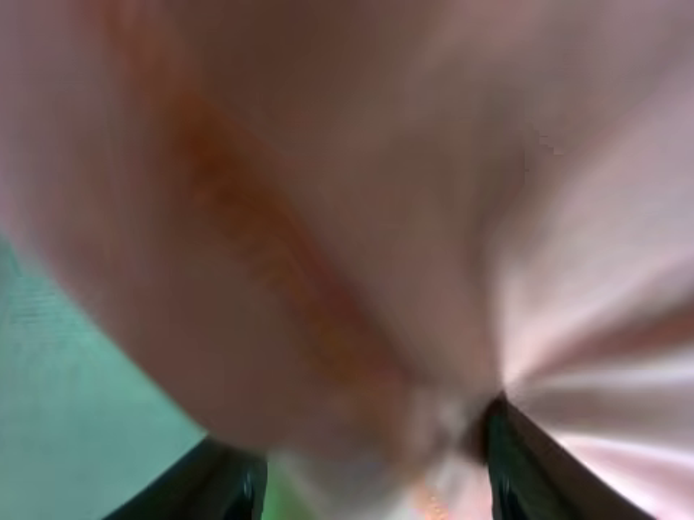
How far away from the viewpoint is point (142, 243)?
0.115 m

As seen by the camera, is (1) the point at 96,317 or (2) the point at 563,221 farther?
(1) the point at 96,317

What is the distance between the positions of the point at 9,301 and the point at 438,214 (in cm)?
11.0

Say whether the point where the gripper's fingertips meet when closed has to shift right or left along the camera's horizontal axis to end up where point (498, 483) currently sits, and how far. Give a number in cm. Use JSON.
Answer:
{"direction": "right", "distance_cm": 2.2}

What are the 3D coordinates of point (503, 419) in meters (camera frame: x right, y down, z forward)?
(0.028, 0.029, 0.082)

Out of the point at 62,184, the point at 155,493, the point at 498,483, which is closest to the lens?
the point at 155,493

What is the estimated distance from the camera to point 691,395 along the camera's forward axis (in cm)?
11.7

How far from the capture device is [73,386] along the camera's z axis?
146mm

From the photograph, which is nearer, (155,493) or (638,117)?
(155,493)

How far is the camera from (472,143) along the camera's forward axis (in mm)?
92

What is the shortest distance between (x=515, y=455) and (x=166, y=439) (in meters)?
0.126

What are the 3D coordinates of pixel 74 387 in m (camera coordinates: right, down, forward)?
(-0.082, 0.038, 0.146)

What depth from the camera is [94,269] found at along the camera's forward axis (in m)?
0.119

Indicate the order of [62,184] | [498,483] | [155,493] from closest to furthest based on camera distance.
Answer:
[155,493] < [498,483] < [62,184]

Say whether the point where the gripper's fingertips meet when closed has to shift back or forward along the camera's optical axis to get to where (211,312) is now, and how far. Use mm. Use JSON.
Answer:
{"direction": "forward", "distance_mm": 28}

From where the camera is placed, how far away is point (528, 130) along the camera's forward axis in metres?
0.090

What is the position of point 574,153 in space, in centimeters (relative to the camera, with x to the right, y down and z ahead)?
(4.6, -2.1, 9.1)

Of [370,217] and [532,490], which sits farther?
[370,217]

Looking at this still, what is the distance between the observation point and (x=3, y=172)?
10.5 centimetres

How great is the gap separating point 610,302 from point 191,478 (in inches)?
3.71

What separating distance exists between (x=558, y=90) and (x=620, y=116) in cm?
1.3

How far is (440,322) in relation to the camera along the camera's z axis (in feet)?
0.372

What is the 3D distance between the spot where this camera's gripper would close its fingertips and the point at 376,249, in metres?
0.038

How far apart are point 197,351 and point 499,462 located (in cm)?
8.4

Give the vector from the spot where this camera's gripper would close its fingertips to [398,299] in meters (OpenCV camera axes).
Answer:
(0.006, -0.024, 0.017)

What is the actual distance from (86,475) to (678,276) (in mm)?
206

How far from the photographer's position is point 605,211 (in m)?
0.096
